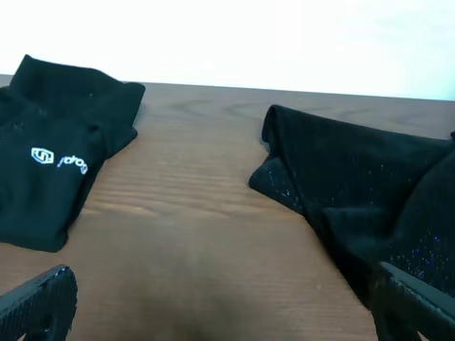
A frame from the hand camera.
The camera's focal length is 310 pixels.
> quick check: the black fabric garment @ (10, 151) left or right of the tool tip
Left
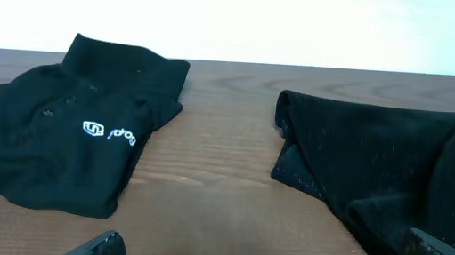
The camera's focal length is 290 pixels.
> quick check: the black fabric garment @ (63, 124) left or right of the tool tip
Left
